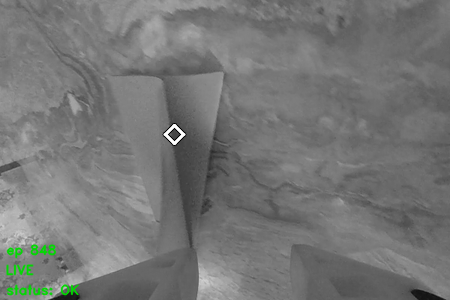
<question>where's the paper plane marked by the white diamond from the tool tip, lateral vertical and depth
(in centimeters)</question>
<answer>Left 3.3 cm, up 1.8 cm and forward 6.1 cm</answer>
